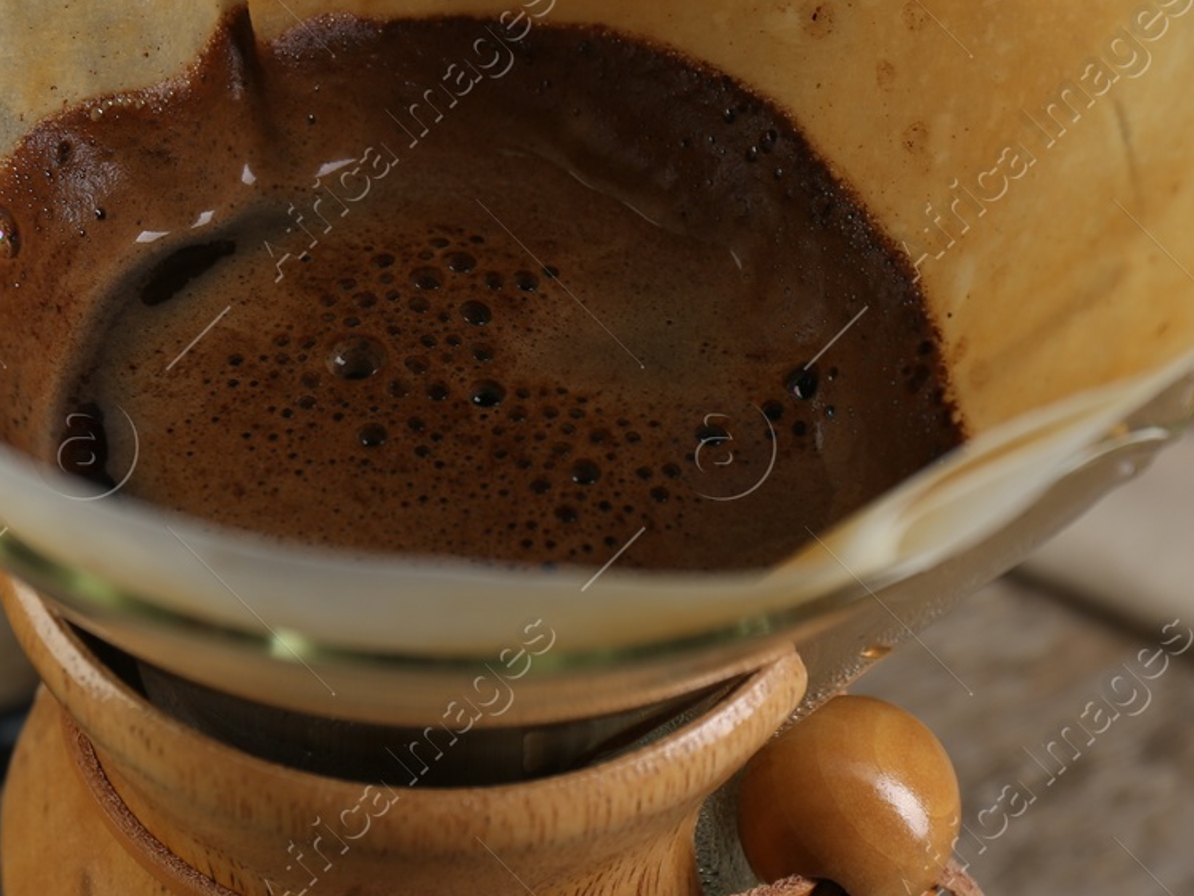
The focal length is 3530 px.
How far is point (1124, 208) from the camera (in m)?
0.291
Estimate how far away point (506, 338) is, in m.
0.316
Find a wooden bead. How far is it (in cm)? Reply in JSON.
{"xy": [853, 807], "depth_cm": 31.2}
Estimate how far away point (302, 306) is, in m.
0.318
